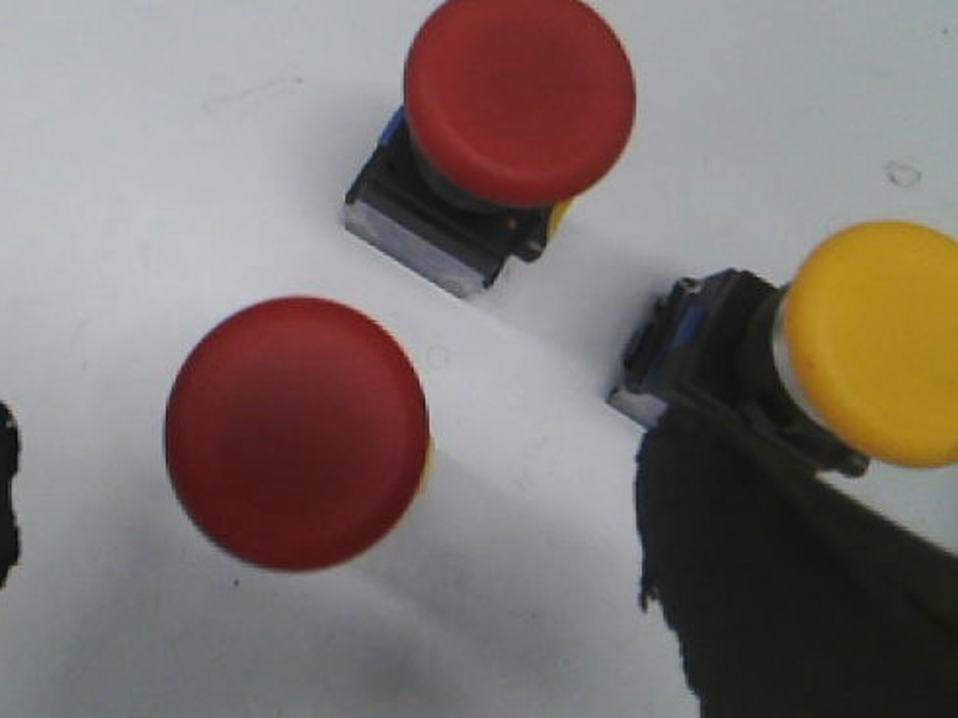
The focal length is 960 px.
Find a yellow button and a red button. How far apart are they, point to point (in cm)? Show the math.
Yellow button: at (875, 295), depth ≈ 15.3 cm
Red button: at (299, 438), depth ≈ 13.7 cm
Difference in the image plane ≈ 9.2 cm
Depth difference = 15.3 - 13.7 = 1.6 cm
Distance = √(difference in the image plane² + depth difference²) = √(9.2² + 1.6²) = 9.3 cm
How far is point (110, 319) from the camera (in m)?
0.214
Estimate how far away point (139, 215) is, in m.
0.220
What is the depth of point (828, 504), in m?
0.090
